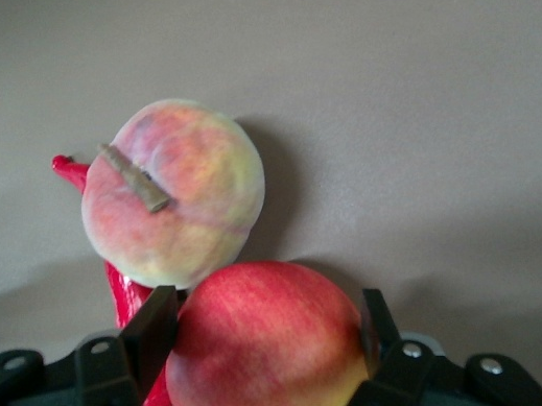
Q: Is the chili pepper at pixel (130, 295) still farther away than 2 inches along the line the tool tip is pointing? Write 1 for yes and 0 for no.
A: 0
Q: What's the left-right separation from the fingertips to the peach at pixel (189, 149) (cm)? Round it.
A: Looks like 3 centimeters to the left.
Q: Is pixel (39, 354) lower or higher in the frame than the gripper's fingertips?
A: In the frame, pixel (39, 354) appears lower than the gripper's fingertips.
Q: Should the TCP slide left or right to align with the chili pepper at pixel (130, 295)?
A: I'd say left.
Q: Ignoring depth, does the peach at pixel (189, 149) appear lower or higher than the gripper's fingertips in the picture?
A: In the picture, the peach at pixel (189, 149) appears higher than the gripper's fingertips.
